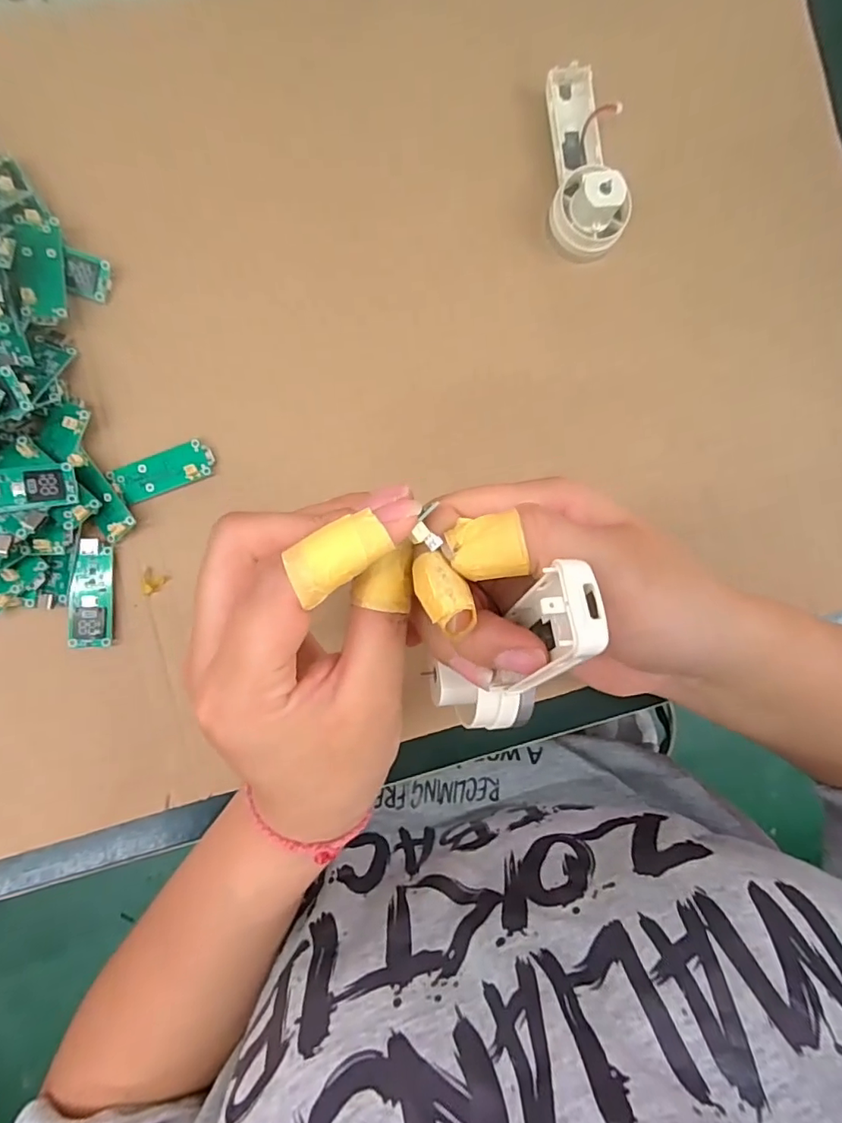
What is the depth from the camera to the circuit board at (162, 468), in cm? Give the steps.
Edge pixels: (118, 490), (214, 453)
Physical size across the line of sight ≈ 5.1 cm
Apparent size = √((214 − 118)² + (490 − 453)²) = 103 px
Focal length ≈ 530 px
Distance from the camera = focal length × physical size / apparent size = 530 × 5.1 / 103 = 26.2 cm
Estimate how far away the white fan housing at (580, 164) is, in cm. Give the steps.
Edge pixels: (585, 66), (590, 260)
Physical size across the line of sight ≈ 10.1 cm
Apparent size = √((590 − 585)² + (260 − 66)²) = 194 px
Distance from the camera = focal length × physical size / apparent size = 530 × 10.1 / 194 = 27.6 cm
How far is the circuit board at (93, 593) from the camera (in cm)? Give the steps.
Edge pixels: (90, 537), (90, 648)
Physical size across the line of sight ≈ 5.3 cm
Apparent size = 648 − 537 = 111 px
Distance from the camera = focal length × physical size / apparent size = 530 × 5.3 / 111 = 25.3 cm
